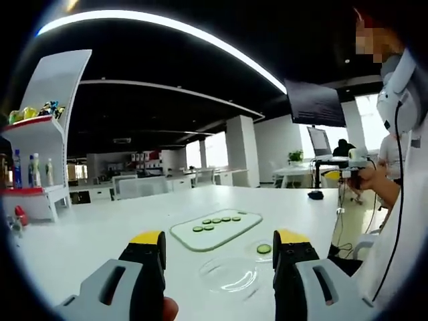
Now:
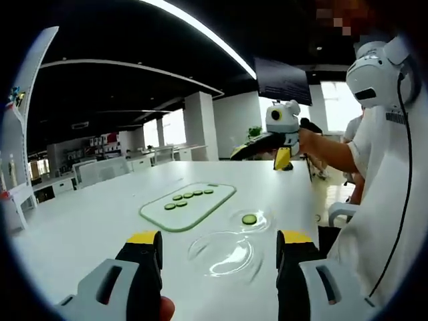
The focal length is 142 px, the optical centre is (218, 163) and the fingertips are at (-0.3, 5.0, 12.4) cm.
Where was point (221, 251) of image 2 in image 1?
[231, 273]
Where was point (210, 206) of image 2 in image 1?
[234, 232]
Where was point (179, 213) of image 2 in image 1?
[204, 236]
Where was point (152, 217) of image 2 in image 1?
[180, 236]
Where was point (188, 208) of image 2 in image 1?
[214, 233]
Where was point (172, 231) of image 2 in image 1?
[194, 250]
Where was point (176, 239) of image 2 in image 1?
[195, 258]
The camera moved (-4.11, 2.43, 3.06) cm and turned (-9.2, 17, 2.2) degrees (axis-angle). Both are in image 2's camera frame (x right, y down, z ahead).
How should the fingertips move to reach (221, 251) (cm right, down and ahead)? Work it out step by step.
In image 1: (231, 273)
Lens distortion: too large to triangulate
Estimated depth ≈ 20.0 cm
Right of the camera ≈ 0.4 cm
Down from the camera ≈ 14.5 cm
Offset = (right, down, depth) − fingertips = (0.4, 14.5, 20.0) − (-0.3, 5.0, 12.4) = (0.7, 9.5, 7.6) cm
Would the fingertips close on that exact spot? no
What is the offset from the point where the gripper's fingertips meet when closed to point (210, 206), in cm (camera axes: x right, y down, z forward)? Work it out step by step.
In image 1: (234, 232)
Lens distortion: too large to triangulate
Estimated depth ≈ 35.7 cm
Right of the camera ≈ -2.0 cm
Down from the camera ≈ 11.2 cm
Offset = (right, down, depth) − fingertips = (-2.0, 11.2, 35.7) − (-0.3, 5.0, 12.4) = (-1.7, 6.2, 23.3) cm
Would the fingertips close on that exact spot? no
